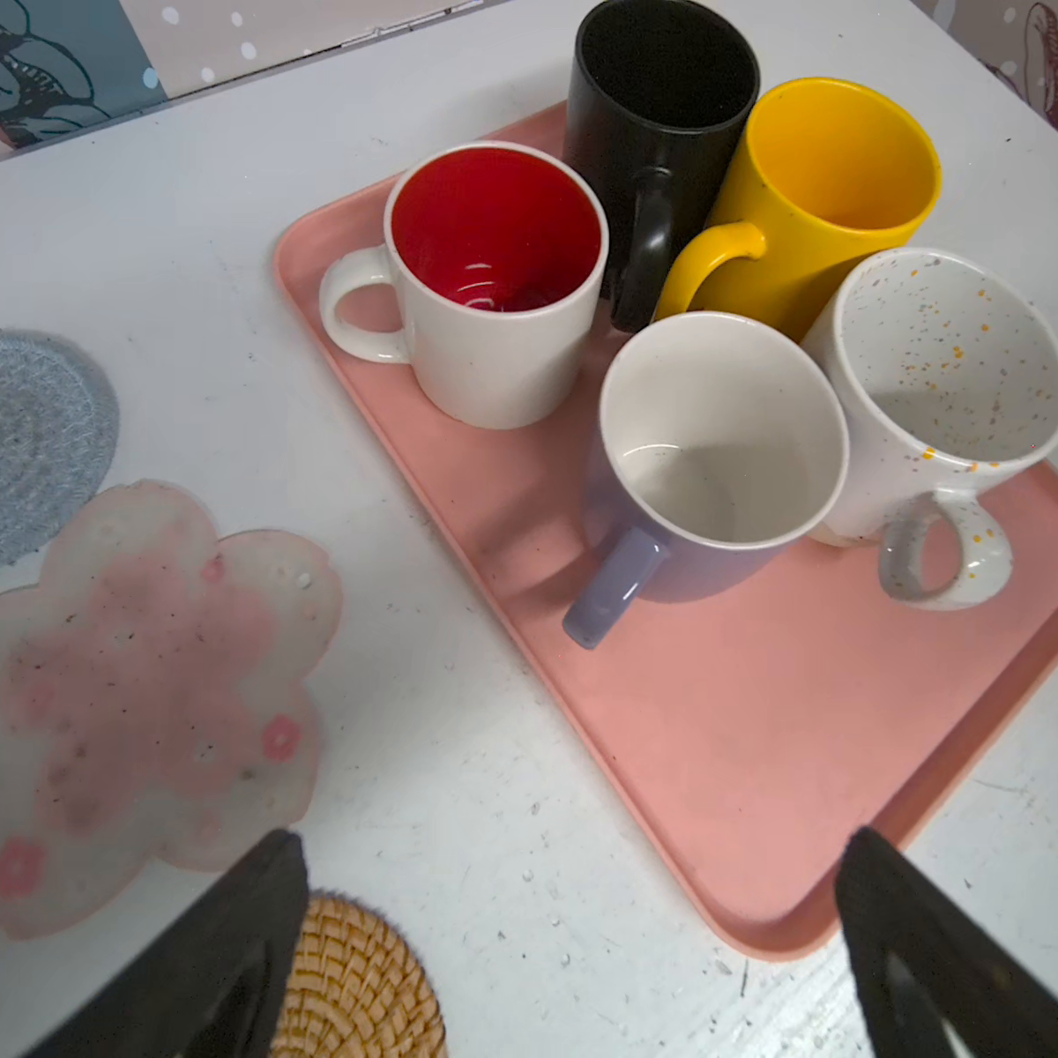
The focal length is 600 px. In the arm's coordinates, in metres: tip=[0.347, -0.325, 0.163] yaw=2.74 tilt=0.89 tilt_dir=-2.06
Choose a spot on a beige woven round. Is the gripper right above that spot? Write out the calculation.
Beige woven round: at (361, 1008)
Going straight down, the gripper lands at: (519, 825)
Gap right in the picture ≈ -0.052 m
Gap up in the picture ≈ -0.051 m
Picture right, in the arm's axes = (cos(yaw), sin(yaw)) = (cos(2.74), sin(2.74)) = (-0.920, 0.391)
Picture up, in the arm's axes = (-sin(yaw), cos(yaw)) = (-0.391, -0.920)
Move = gap right × picture right + gap up × picture up = -0.052 × (-0.920, 0.391) + (-0.051) × (-0.391, -0.920) = (0.068, 0.027) m
New position = tip + move = (0.347, -0.325) + (0.068, 0.027) = (0.415, -0.298) m
Length of the move = √(0.068² + 0.027²) = 0.073 m
Lined up (within 0.02 m)? 0.073 ≥ 0.02, so no
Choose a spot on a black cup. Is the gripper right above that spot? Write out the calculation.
Black cup: at (666, 68)
Going straight down, the gripper lands at: (519, 825)
Gap right in the picture ≈ 0.059 m
Gap up in the picture ≈ 0.304 m
Picture right, in the arm's axes = (cos(yaw), sin(yaw)) = (cos(2.74), sin(2.74)) = (-0.920, 0.391)
Picture up, in the arm's axes = (-sin(yaw), cos(yaw)) = (-0.391, -0.920)
Move = gap right × picture right + gap up × picture up = 0.059 × (-0.920, 0.391) + 0.304 × (-0.391, -0.920) = (-0.173, -0.257) m
New position = tip + move = (0.347, -0.325) + (-0.173, -0.257) = (0.174, -0.582) m
Length of the move = √((-0.173)² + (-0.257)²) = 0.310 m
Lined up (within 0.02 m)? 0.310 ≥ 0.02, so no
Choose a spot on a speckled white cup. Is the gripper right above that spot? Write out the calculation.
Speckled white cup: at (942, 361)
Going straight down, the gripper lands at: (519, 825)
Gap right in the picture ≈ 0.180 m
Gap up in the picture ≈ 0.171 m
Picture right, in the arm's axes = (cos(yaw), sin(yaw)) = (cos(2.74), sin(2.74)) = (-0.920, 0.391)
Picture up, in the arm's axes = (-sin(yaw), cos(yaw)) = (-0.391, -0.920)
Move = gap right × picture right + gap up × picture up = 0.180 × (-0.920, 0.391) + 0.171 × (-0.391, -0.920) = (-0.232, -0.087) m
New position = tip + move = (0.347, -0.325) + (-0.232, -0.087) = (0.115, -0.412) m
Length of the move = √((-0.232)² + (-0.087)²) = 0.248 m
Lined up (within 0.02 m)? 0.248 ≥ 0.02, so no
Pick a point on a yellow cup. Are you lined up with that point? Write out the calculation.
Yellow cup: at (830, 185)
Going straight down, the gripper lands at: (519, 825)
Gap right in the picture ≈ 0.139 m
Gap up in the picture ≈ 0.256 m
Picture right, in the arm's axes = (cos(yaw), sin(yaw)) = (cos(2.74), sin(2.74)) = (-0.920, 0.391)
Picture up, in the arm's axes = (-sin(yaw), cos(yaw)) = (-0.391, -0.920)
Move = gap right × picture right + gap up × picture up = 0.139 × (-0.920, 0.391) + 0.256 × (-0.391, -0.920) = (-0.228, -0.181) m
New position = tip + move = (0.347, -0.325) + (-0.228, -0.181) = (0.119, -0.506) m
Length of the move = √((-0.228)² + (-0.181)²) = 0.291 m
Lined up (within 0.02 m)? 0.291 ≥ 0.02, so no
